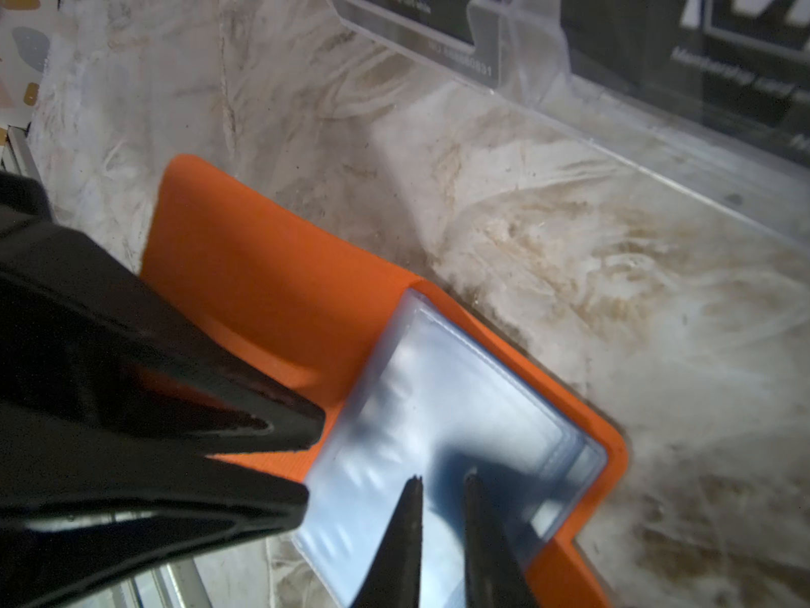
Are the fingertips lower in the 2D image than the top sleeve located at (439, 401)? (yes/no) Yes.
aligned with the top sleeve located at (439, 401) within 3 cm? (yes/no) yes
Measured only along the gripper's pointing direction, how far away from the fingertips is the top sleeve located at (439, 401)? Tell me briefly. Looks like 1.7 cm.
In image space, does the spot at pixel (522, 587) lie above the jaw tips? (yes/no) No.
